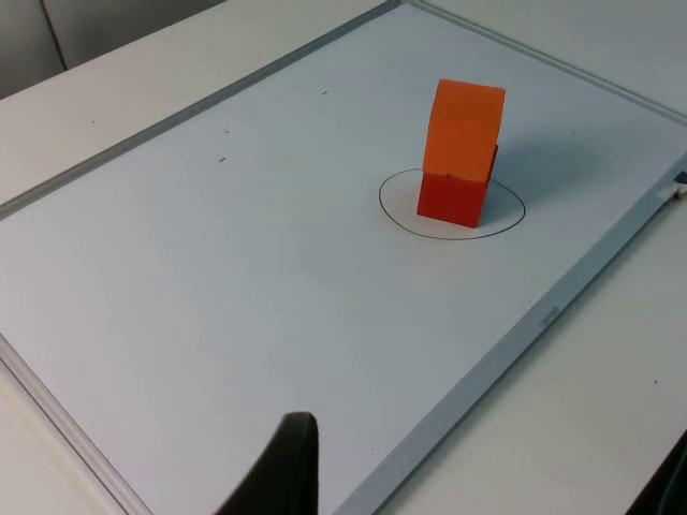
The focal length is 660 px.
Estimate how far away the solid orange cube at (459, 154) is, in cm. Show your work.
True span ≈ 10.9 cm
Edge pixels: (449, 221), (471, 83)
Span in the image = √((471 - 449)² + (221 - 83)²) = 140 px
Distance from the camera = focal length × true span / span in the image = 660 × 10.9 / 140 = 51.4 cm
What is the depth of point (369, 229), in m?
0.53
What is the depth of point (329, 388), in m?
0.44
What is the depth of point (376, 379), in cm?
44.2
